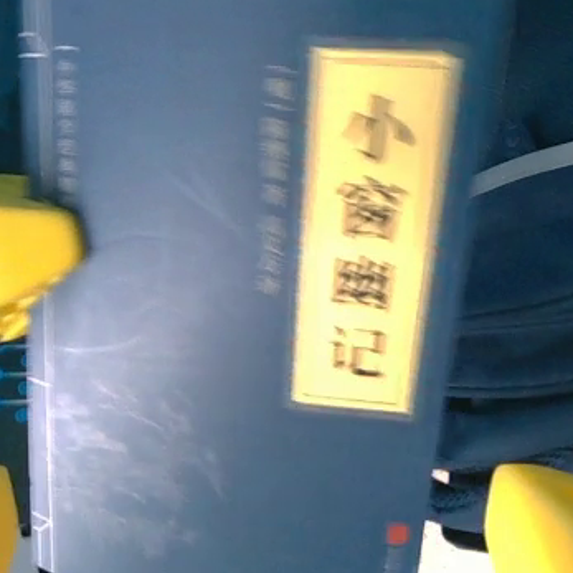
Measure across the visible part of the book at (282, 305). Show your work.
True size: about 11.4 cm
Endpoints: (44, 301), (455, 309)
Apparent size = sqrt((455 - 44)^2 + (309 - 301)^2) = 411 px
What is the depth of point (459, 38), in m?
0.141
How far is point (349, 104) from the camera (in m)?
0.151
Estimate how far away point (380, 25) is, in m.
0.145
